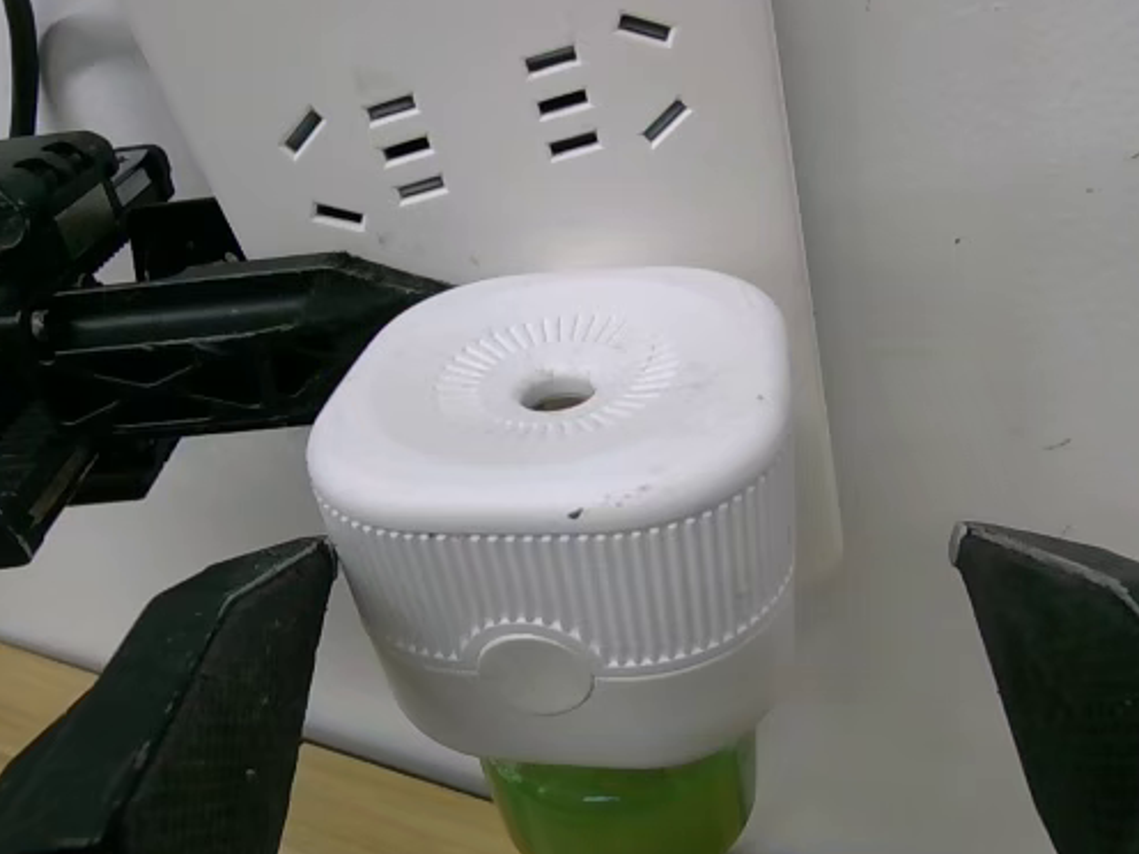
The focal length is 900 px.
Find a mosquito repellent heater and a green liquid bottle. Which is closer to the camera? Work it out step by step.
Mosquito repellent heater: at (561, 506), depth ≈ 8.6 cm
Green liquid bottle: at (621, 813), depth ≈ 11.5 cm
Depths: 8.6 < 11.5
Closer to the camera: mosquito repellent heater
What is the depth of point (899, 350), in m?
0.172
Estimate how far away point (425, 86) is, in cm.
12.4
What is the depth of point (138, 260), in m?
0.174
